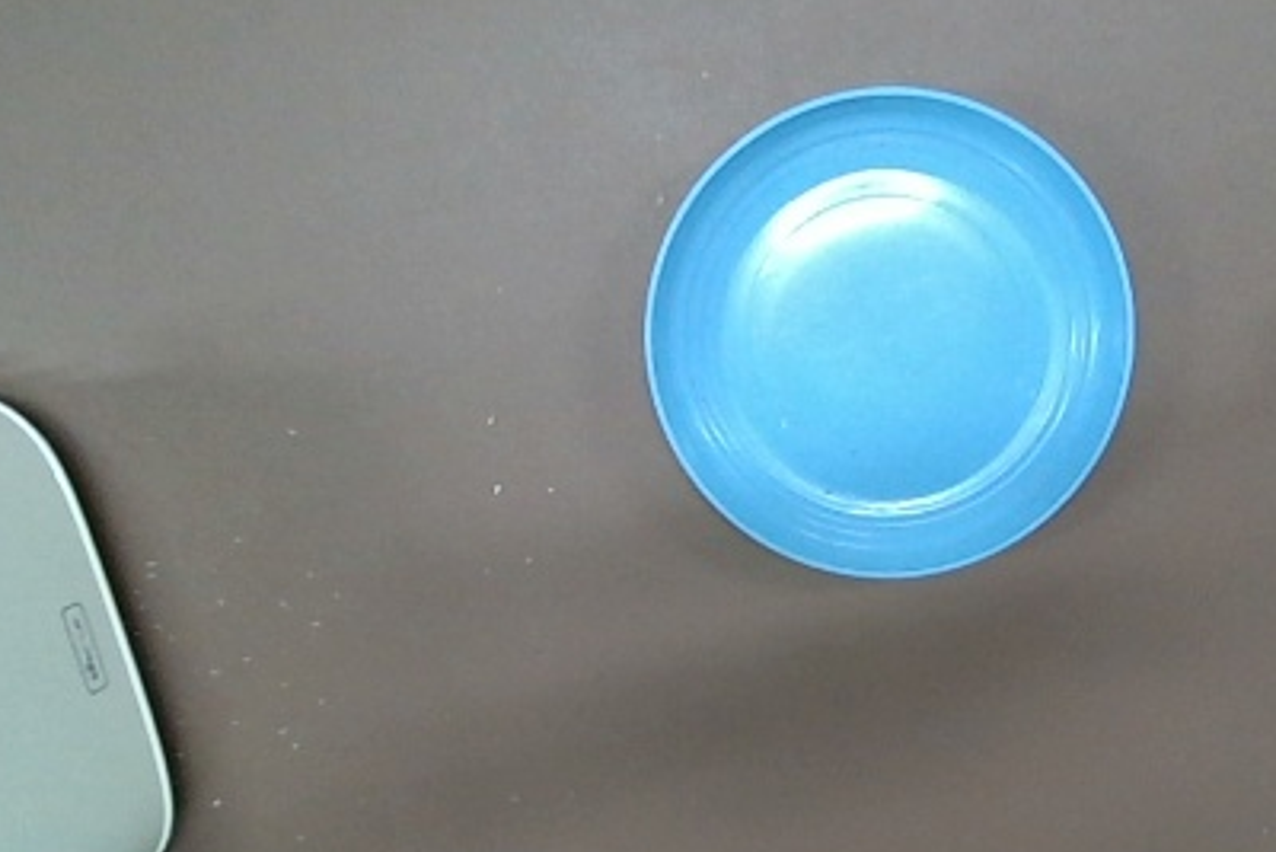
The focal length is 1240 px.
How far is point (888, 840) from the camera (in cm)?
56.8
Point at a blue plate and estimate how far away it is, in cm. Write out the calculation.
Position in the image: (891, 320)
Edge pixels: (649, 333), (1134, 333)
Span in the image = 1134 − 649 = 485 px
Physical span ≈ 19.8 cm
Depth = focal length × physical span / span in the image = 1240 × 19.8 / 485 = 50.6 cm
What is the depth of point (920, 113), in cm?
49.3
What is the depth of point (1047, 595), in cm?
54.7
